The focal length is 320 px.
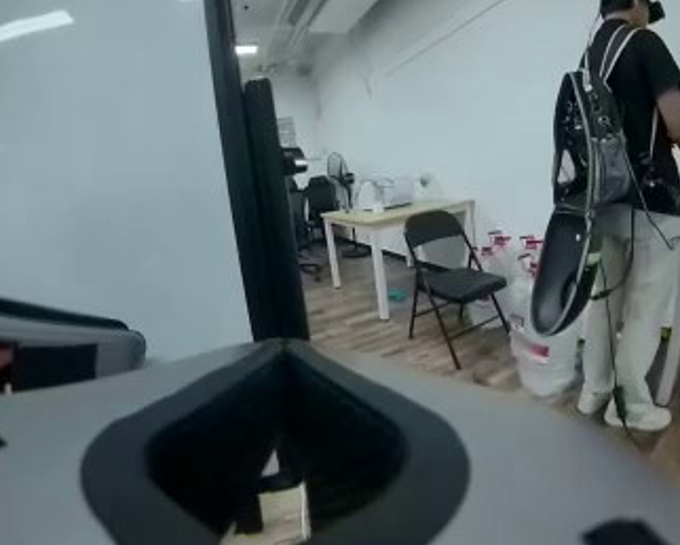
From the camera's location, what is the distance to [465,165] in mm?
2551

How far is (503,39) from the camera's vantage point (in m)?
1.843

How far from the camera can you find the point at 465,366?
1797 mm

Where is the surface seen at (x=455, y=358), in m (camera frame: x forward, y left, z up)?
(1.814, -0.634, -0.484)

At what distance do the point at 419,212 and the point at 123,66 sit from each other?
6.864 ft

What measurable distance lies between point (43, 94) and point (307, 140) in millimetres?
4822

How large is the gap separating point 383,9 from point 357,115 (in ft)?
4.506

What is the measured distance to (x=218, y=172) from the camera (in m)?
0.201

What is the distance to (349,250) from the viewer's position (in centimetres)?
413.6

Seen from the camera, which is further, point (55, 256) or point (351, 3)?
point (351, 3)

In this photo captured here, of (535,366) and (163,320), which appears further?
(535,366)

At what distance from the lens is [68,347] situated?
115mm

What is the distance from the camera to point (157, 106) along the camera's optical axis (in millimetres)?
176

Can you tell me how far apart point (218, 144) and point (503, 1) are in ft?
8.812

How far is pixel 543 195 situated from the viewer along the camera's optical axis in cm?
197.8

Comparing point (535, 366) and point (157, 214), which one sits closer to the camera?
point (157, 214)

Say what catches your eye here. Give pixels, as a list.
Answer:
- folding chair (459, 267)
- person (628, 214)

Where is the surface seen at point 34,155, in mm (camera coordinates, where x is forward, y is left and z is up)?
(154, 216, 71)
